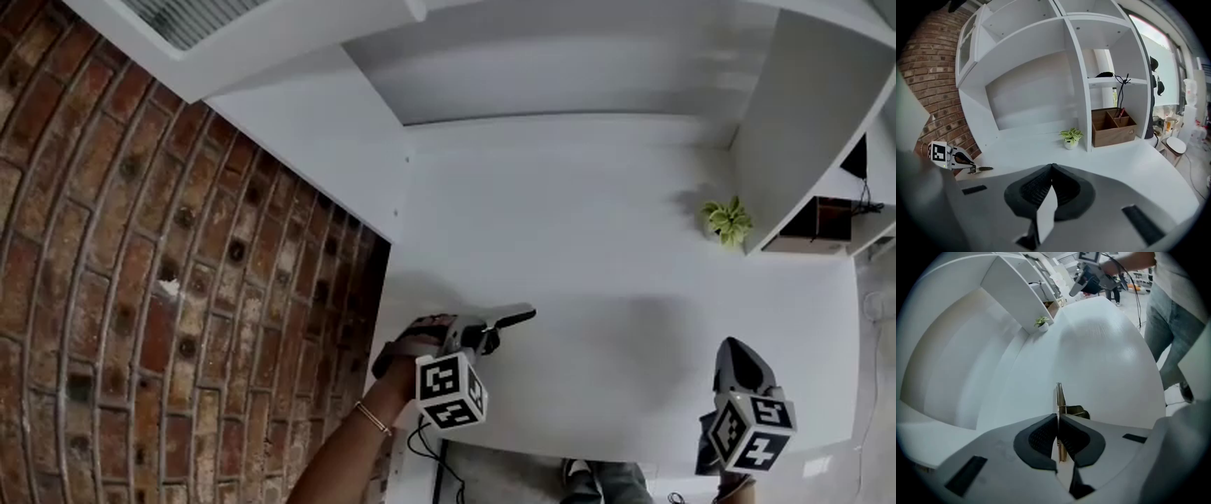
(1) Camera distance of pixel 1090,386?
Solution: approx. 15.2 centimeters
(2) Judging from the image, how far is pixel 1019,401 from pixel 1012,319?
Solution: approx. 65.2 centimeters
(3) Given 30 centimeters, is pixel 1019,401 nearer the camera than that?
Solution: yes
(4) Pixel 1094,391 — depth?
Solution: approx. 14.2 centimeters
